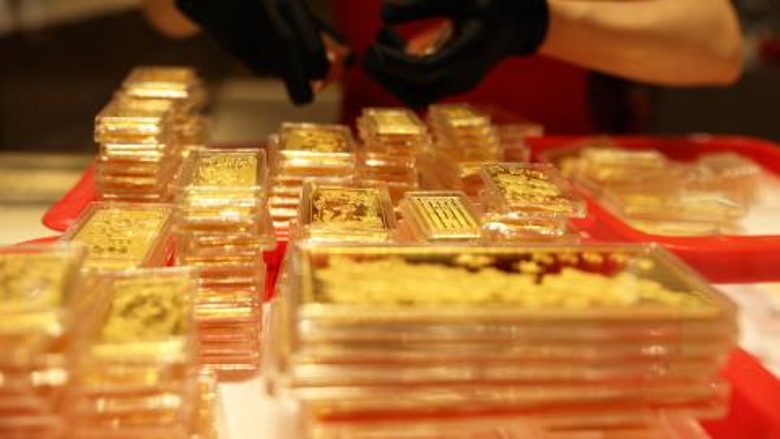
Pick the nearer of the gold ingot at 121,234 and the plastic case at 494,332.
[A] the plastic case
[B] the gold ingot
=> A
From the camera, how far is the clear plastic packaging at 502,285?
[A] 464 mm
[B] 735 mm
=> A
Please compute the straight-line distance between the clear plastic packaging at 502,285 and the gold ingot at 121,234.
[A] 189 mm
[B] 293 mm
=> A
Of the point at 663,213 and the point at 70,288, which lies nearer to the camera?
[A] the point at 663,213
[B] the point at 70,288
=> B
